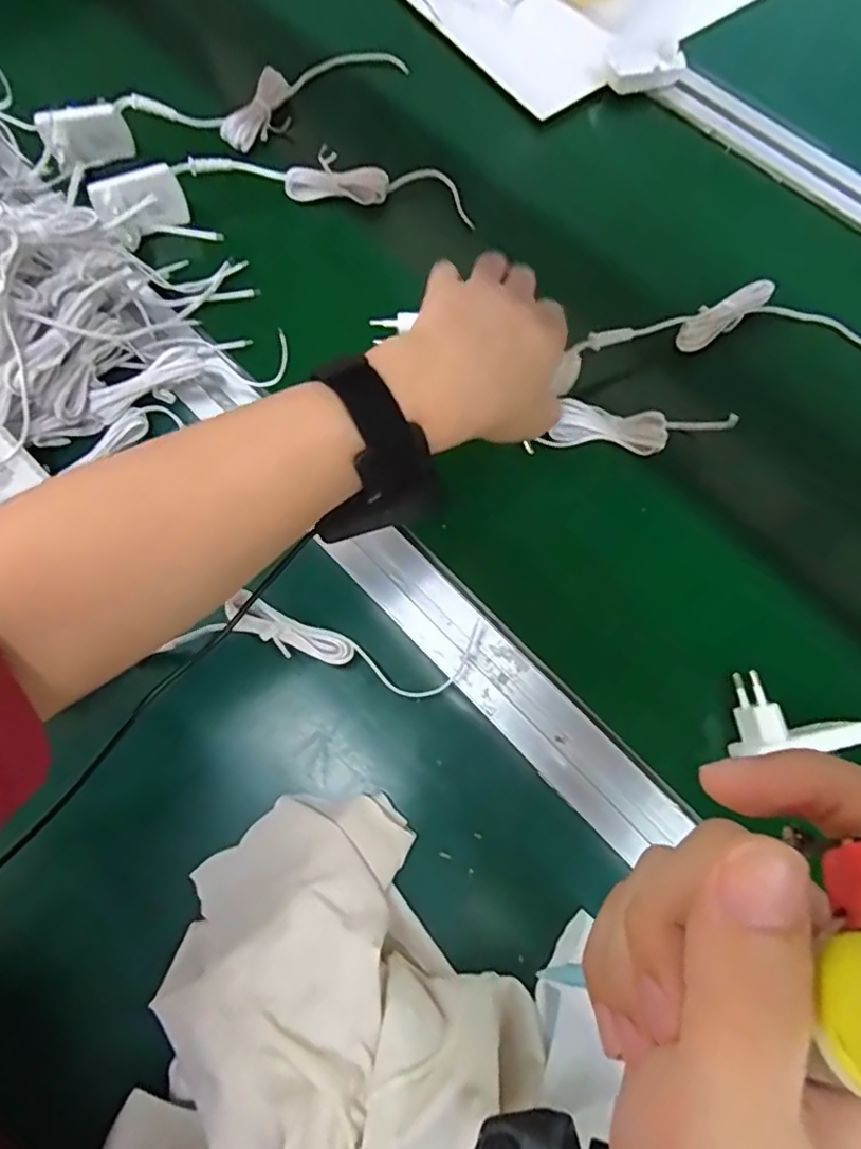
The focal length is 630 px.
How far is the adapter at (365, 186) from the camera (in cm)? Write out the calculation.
Endpoints: (91, 203), (455, 184)
Physical size ~ 26.2 cm
Size in pixels = sqrt((455 - 91)**2 + (203 - 184)**2) = 364 px
Distance from the camera = focal length * physical size / size in pixels = 630 * 26.2 / 364 = 45.3 cm
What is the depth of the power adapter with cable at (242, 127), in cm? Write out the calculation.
Endpoints: (44, 146), (407, 73)
Physical size ~ 28.1 cm
Size in pixels = sqrt((407 - 44)**2 + (146 - 73)**2) = 370 px
Distance from the camera = focal length * physical size / size in pixels = 630 * 28.1 / 370 = 47.8 cm
